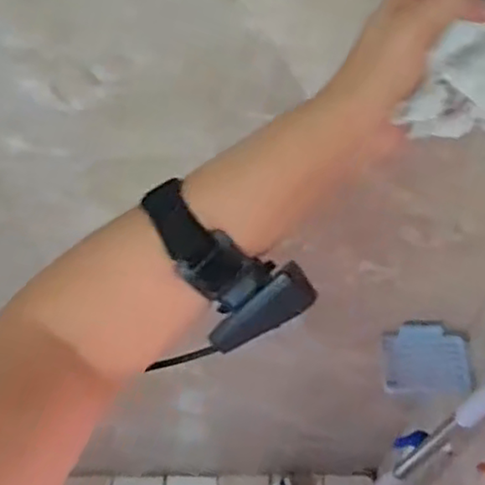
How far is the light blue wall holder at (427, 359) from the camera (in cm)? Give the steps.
Endpoints: (383, 359), (471, 360)
Real size ≈ 13.2 cm
Apparent size = sqrt((471 - 383)^2 + (360 - 359)^2) = 88 px
Focal length ≈ 650 px
Depth = focal length * real size / apparent size = 650 * 13.2 / 88 = 97.5 cm
